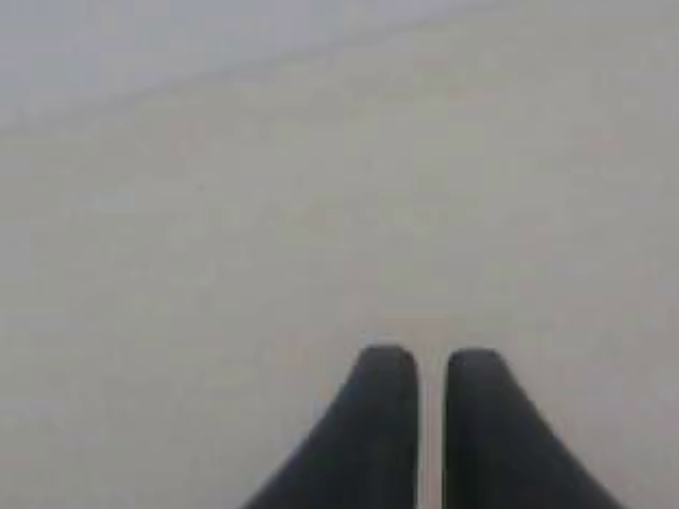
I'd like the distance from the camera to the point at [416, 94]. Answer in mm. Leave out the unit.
607
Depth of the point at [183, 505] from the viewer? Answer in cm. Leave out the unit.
40.8
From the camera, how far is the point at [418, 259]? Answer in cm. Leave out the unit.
47.8
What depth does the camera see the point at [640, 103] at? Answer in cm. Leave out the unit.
51.8
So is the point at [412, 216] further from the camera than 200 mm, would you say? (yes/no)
Yes.
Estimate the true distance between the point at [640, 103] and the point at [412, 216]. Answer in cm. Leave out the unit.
12.9
